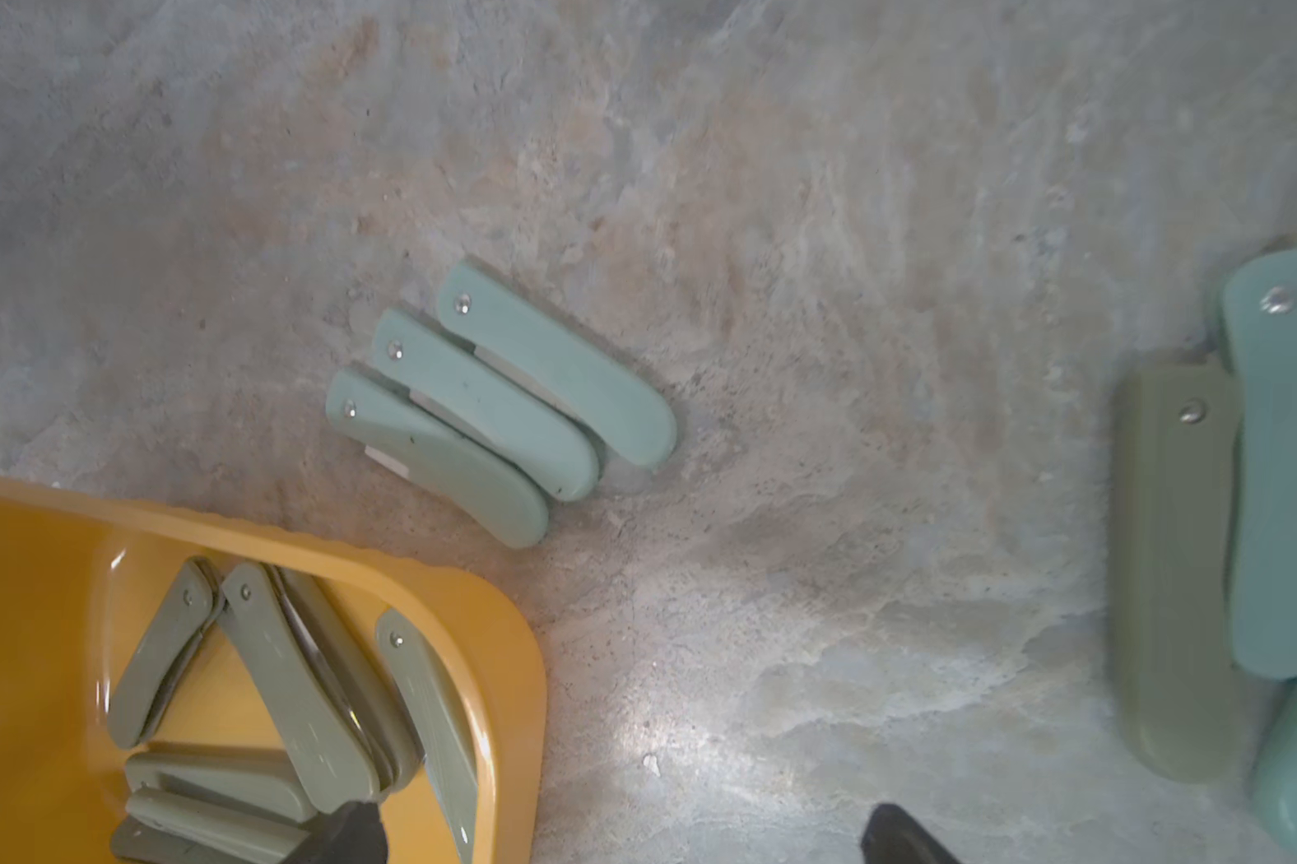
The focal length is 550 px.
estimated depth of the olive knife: 14.0 centimetres
